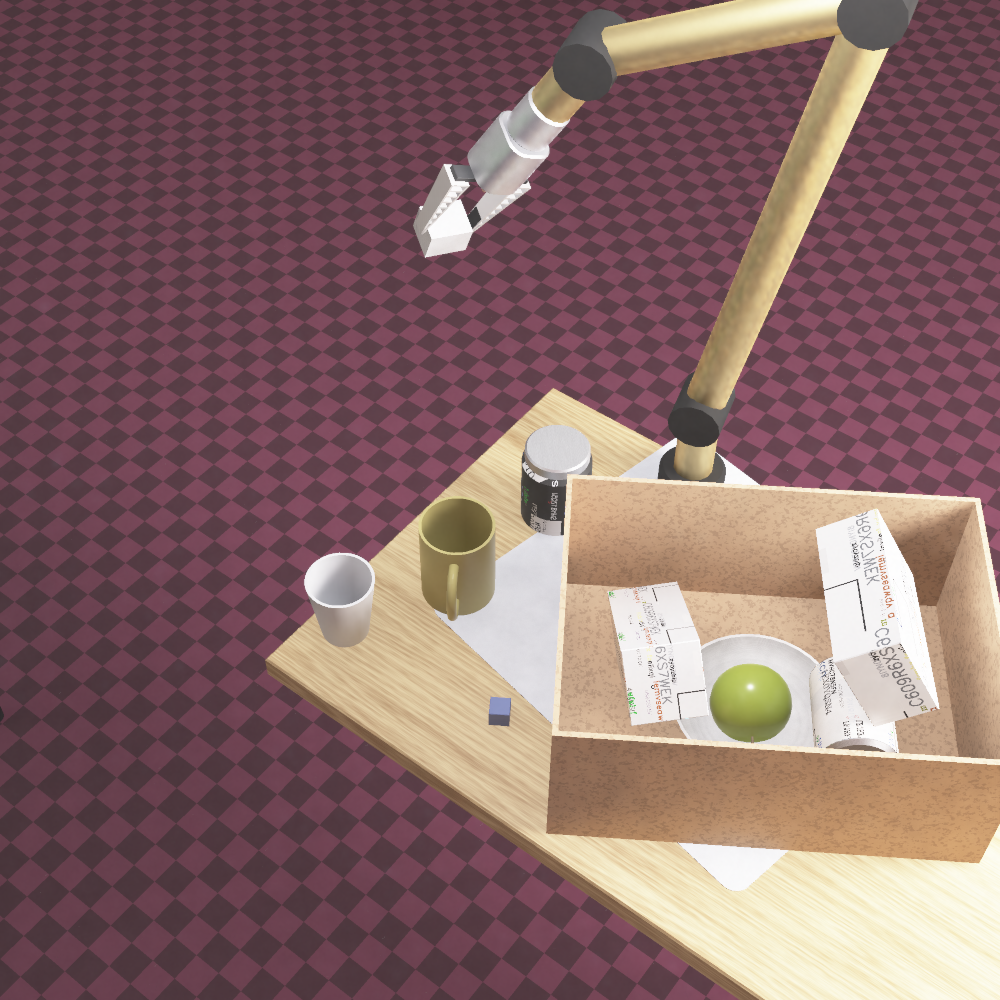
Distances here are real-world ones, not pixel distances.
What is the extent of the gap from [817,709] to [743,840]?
13.9 centimetres

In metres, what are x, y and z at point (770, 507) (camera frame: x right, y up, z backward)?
(0.267, -0.007, -1.465)

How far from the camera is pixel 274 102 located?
11.421ft

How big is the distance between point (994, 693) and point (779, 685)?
193 mm

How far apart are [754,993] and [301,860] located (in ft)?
3.453

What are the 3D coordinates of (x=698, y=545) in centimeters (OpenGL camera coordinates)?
(20.3, -4.6, -151.7)

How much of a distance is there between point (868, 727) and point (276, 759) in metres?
1.217

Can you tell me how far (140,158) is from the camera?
131.31 inches

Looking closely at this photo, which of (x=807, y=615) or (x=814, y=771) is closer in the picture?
(x=814, y=771)

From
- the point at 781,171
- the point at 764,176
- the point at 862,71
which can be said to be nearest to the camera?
the point at 862,71

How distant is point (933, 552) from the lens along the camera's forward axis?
4.914ft

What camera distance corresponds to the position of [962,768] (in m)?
1.252

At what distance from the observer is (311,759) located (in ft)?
7.597

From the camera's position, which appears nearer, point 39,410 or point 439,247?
point 439,247

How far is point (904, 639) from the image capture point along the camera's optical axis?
49.79 inches

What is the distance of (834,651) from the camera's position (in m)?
1.278

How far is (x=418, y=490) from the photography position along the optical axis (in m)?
2.685

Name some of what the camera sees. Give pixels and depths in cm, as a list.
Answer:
- box [875,619]: 127.9 cm
- jar [549,475]: 155.2 cm
